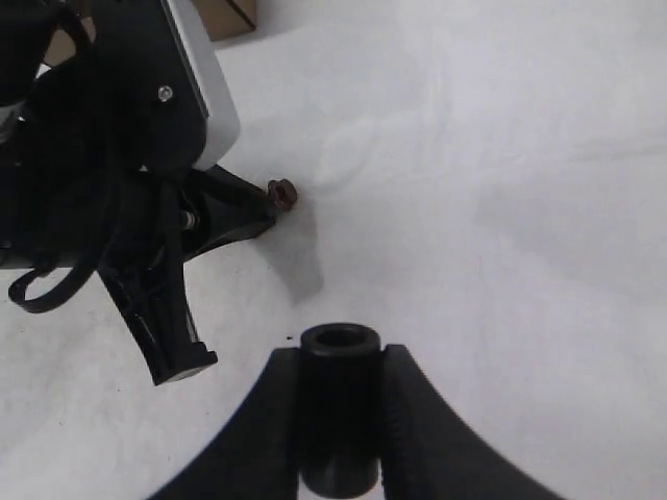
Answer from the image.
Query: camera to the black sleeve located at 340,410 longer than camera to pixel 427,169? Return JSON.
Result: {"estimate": false}
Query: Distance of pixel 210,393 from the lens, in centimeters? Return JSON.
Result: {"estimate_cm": 29.4}
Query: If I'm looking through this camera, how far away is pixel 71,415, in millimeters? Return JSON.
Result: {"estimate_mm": 321}
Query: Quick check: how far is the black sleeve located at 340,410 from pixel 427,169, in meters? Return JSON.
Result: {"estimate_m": 0.191}
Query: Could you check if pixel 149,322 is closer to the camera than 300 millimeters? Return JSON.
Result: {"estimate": true}
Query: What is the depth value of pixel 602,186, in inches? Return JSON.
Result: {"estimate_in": 9.6}
